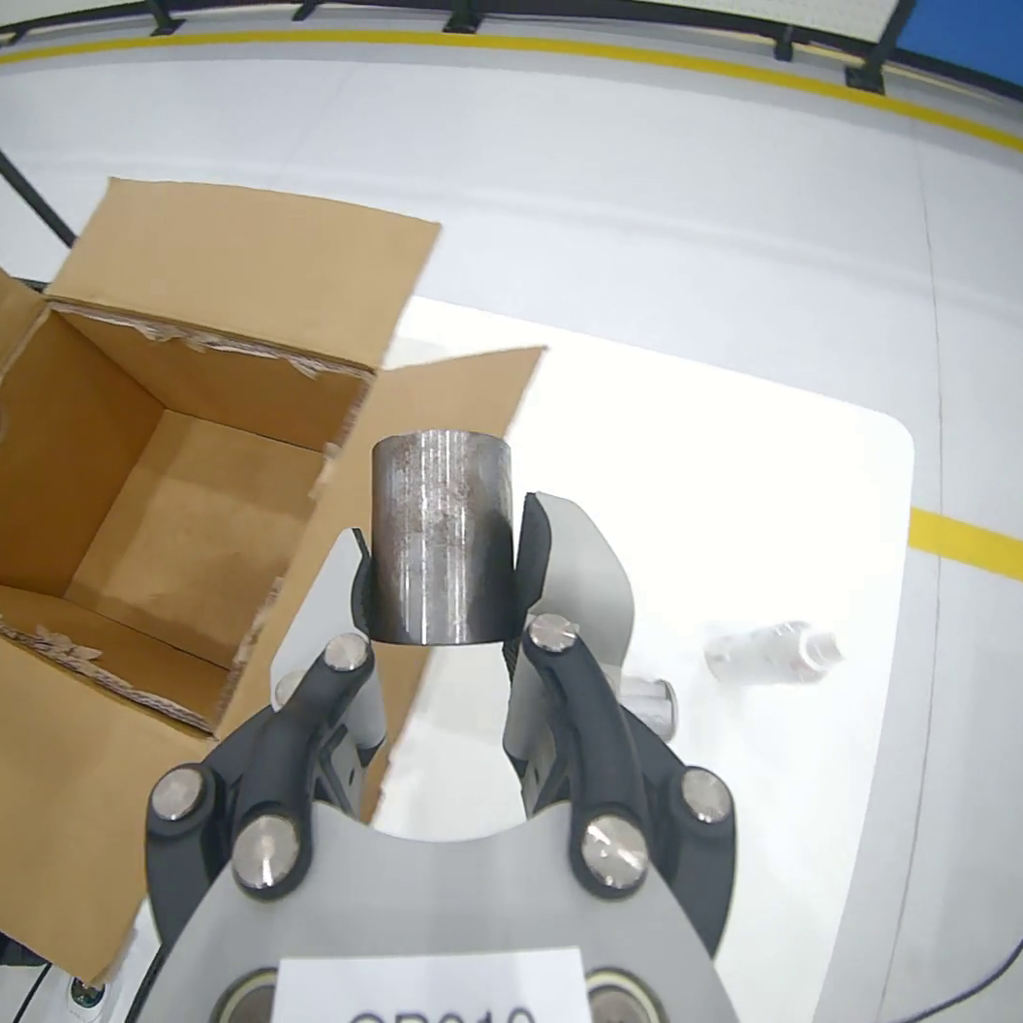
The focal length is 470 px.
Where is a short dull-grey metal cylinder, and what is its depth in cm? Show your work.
Pixel: (444, 559)
Edge pixels: (439, 430), (446, 645)
Span in the image = sqrt((446 - 439)**2 + (645 - 430)**2) = 215 px
True span ~ 5.0 cm
Depth = focal length * true span / span in the image = 470 * 5.0 / 215 = 10.9 cm
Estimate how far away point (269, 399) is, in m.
0.39
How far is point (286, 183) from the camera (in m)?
1.53
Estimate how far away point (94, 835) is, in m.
0.21
